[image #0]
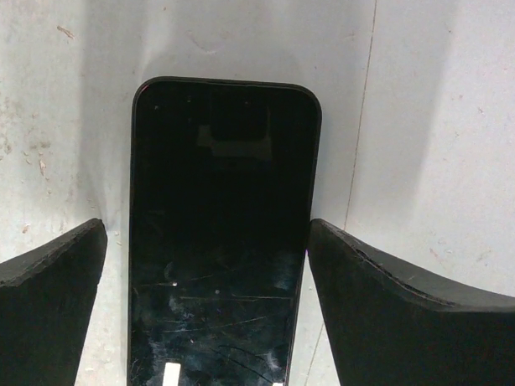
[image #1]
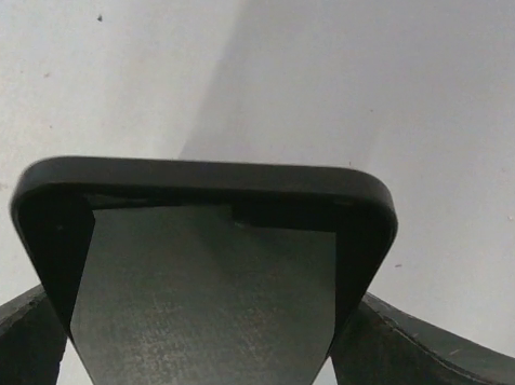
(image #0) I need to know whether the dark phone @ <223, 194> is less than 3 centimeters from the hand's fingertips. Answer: yes
